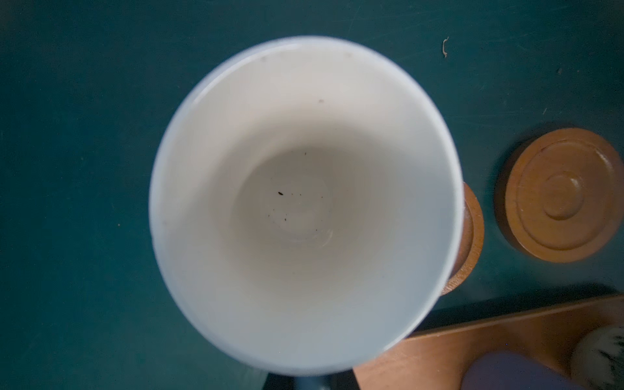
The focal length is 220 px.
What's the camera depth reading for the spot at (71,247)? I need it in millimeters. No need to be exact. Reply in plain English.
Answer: The camera is separated from the spot at (71,247) by 195 mm.
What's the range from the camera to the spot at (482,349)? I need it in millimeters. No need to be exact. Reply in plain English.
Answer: The distance from the camera to the spot at (482,349) is 205 mm.
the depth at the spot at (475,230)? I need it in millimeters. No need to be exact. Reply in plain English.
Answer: Looking through the camera, the spot at (475,230) is about 187 mm away.
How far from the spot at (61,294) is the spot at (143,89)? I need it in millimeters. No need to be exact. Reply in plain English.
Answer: From the spot at (143,89) to the spot at (61,294) it is 189 mm.
